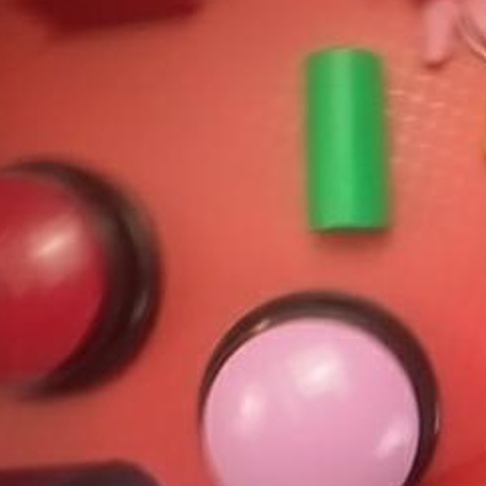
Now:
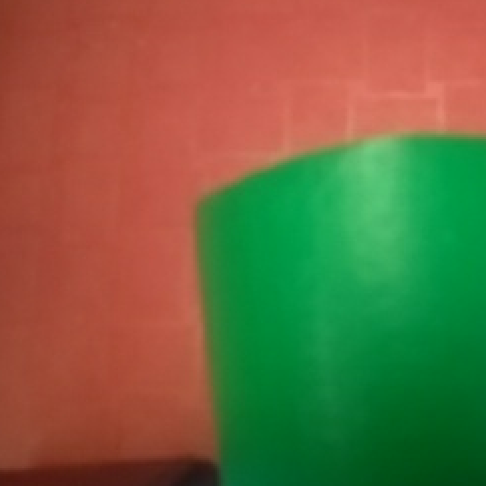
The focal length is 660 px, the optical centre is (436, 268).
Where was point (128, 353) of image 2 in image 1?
[271, 82]
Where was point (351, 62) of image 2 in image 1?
[352, 24]
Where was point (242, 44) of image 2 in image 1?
[324, 10]
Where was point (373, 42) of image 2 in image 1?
[360, 20]
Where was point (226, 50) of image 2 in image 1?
[319, 10]
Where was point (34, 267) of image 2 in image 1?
[253, 53]
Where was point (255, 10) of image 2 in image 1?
[331, 1]
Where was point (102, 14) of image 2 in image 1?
out of view
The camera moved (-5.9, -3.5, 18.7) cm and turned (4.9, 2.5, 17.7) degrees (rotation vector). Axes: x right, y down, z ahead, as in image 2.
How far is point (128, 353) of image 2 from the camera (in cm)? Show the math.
Same point in image 1: (271, 82)
Lens distortion: too large to triangulate
Depth ≈ 6.7 cm
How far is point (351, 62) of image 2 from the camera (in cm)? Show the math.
Same point in image 1: (352, 24)
Lens distortion: small
Without the rotation = (352, 24) rotated by (-4.9, -2.5, -17.7) degrees = (265, 124)
Disparity in x = 265 − 351 = -86 px
Pixels from centre = 265 − 436 = -171 px
Depth = (focal length × move right − pixels from centre × move ahead) / disparity = (660 × (-5.9) − (-171) × 18.7) / (-86) = (-3894 − (-3197.7)) / (-86) = -696.3 / (-86) = 8.1 cm
